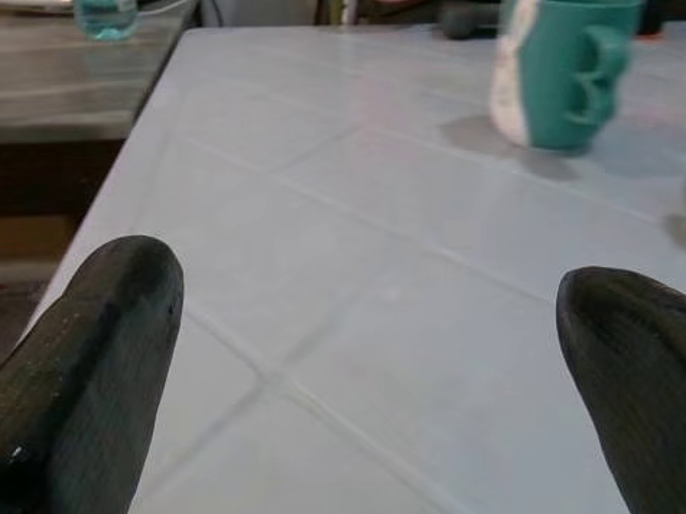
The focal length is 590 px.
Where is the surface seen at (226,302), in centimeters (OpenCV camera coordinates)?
(-4.9, 1.9, 24.5)

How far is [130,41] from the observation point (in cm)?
61.6

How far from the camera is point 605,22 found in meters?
0.318

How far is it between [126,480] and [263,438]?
11.5 centimetres

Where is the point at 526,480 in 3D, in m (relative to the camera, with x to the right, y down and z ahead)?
(0.055, 0.067, 0.177)

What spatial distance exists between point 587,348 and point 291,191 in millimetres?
254

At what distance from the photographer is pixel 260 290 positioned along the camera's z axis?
0.828 ft

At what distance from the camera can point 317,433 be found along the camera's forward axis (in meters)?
0.190

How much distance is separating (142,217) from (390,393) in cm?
17.0

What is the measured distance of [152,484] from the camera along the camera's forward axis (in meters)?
0.172

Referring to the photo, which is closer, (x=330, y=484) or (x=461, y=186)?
(x=330, y=484)

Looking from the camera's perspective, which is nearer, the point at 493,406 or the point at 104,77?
the point at 493,406

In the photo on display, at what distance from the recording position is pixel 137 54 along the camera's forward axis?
0.573 meters

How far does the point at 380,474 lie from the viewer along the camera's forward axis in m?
0.178

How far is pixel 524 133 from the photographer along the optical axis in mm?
366

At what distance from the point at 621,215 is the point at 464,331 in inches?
5.49

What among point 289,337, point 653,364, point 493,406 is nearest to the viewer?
point 653,364

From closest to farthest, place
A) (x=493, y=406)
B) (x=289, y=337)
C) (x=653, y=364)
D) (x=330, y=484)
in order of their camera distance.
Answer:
(x=653, y=364) → (x=330, y=484) → (x=493, y=406) → (x=289, y=337)

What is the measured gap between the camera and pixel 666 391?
0.072 metres

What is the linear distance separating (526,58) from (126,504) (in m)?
0.335

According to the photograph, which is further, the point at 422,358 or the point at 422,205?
the point at 422,205

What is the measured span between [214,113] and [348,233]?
0.655 ft

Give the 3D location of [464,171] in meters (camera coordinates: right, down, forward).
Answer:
(0.074, -0.053, 0.358)
